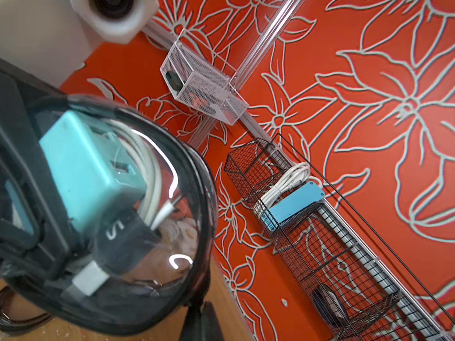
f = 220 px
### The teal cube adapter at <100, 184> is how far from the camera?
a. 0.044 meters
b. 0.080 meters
b. 0.080 meters

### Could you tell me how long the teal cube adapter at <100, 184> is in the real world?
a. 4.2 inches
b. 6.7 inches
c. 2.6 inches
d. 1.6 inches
d. 1.6 inches

